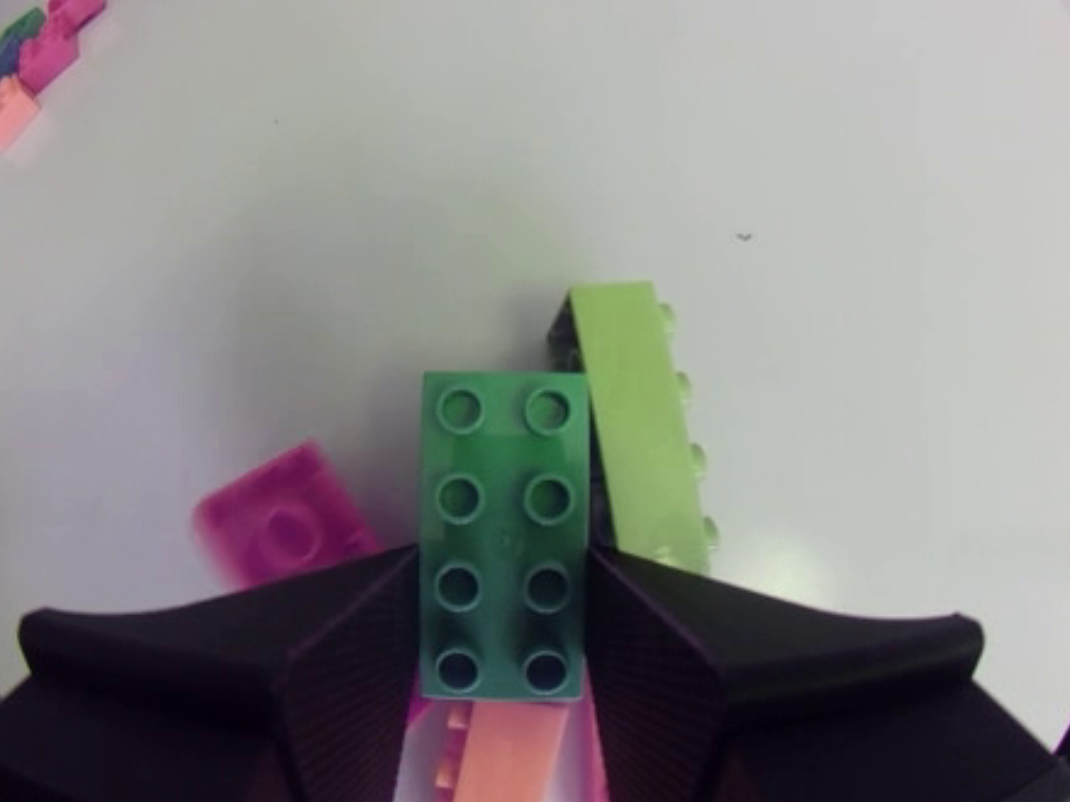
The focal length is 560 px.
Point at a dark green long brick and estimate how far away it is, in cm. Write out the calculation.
Position in the image: (508, 530)
Endpoints: (420, 536), (591, 536)
Size in pixels = 591 - 420 = 171 px
Physical size ≈ 3.2 cm
Depth = focal length × physical size / size in pixels = 560 × 3.2 / 171 = 10.5 cm
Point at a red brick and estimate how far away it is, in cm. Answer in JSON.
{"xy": [288, 518], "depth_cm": 11.8}
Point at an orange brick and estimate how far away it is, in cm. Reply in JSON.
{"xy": [496, 778], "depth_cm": 9.8}
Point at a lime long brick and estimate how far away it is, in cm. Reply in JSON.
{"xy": [644, 418], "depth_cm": 10.7}
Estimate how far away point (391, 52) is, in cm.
16.2
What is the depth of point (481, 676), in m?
0.096
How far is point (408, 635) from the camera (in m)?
0.091
